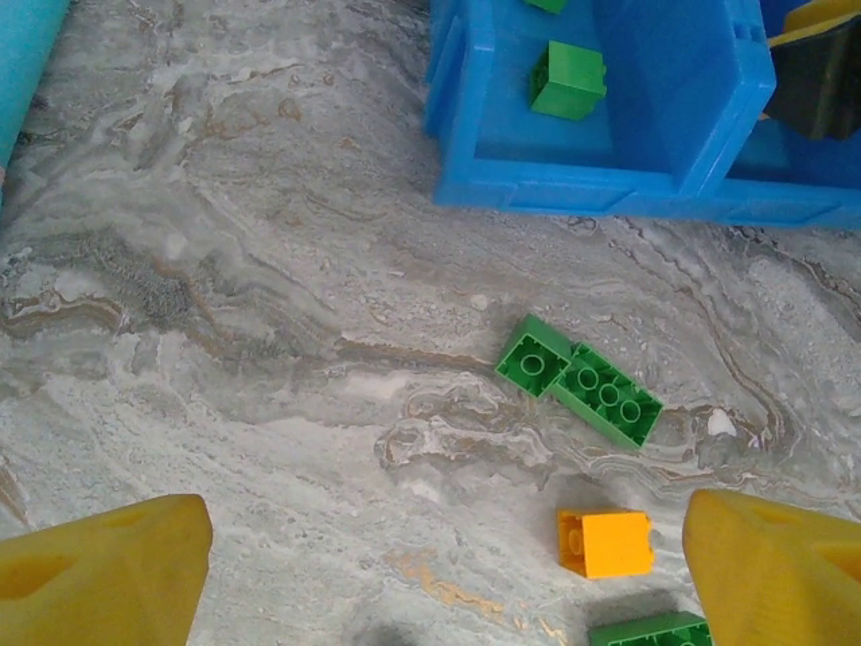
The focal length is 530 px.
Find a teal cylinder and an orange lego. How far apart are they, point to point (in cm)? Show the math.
Teal cylinder: at (27, 53), depth ~ 27.3 cm
Orange lego: at (606, 543), depth ~ 27.7 cm
Difference in the image plane ~ 39.7 cm
Depth difference = 27.7 - 27.3 = 0.4 cm
Total distance = sqrt(difference in the image plane**2 + depth difference**2) = sqrt(39.7**2 + 0.4**2) = 39.7 cm
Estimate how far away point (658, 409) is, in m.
0.311
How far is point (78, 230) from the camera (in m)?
0.282
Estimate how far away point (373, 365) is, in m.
0.302
